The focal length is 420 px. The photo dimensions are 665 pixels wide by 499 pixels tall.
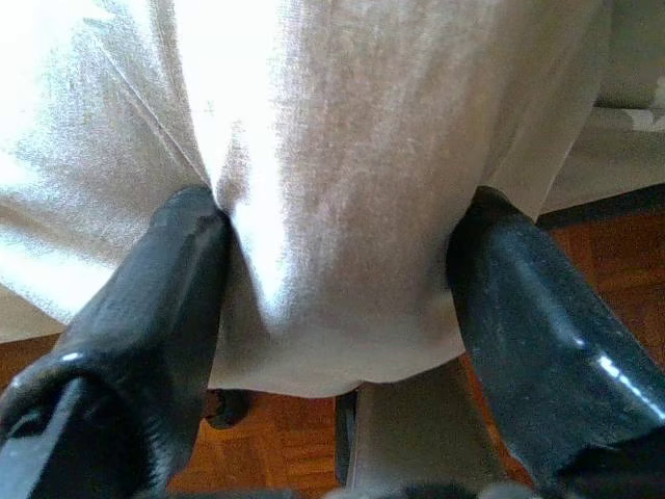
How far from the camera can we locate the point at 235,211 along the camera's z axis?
7.4 cm

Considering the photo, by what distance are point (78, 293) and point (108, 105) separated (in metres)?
0.05

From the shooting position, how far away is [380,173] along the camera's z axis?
0.06 meters

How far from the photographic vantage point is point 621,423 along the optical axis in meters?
0.05

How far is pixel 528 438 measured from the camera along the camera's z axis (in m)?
0.07

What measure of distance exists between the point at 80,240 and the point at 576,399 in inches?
4.02

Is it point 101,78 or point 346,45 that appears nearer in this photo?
point 346,45

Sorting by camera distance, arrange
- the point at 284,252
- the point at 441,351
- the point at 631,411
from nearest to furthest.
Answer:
1. the point at 631,411
2. the point at 284,252
3. the point at 441,351

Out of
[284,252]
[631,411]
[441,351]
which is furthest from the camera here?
[441,351]

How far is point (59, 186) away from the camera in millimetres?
90

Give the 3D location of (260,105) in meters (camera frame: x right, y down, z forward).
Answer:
(-0.010, -0.021, 0.063)

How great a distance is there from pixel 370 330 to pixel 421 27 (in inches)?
2.14

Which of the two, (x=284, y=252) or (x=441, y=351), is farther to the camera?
(x=441, y=351)

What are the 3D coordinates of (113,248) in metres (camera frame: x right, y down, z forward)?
(-0.050, 0.001, 0.097)

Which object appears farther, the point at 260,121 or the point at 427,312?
the point at 427,312

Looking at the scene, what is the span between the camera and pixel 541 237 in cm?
6.6

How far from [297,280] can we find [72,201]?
5.6cm

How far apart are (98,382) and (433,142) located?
5.7 cm

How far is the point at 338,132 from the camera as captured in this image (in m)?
0.06

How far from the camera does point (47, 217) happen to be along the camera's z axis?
0.312ft

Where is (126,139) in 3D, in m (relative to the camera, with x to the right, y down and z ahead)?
(-0.042, -0.022, 0.086)

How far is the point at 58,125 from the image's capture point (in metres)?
0.09
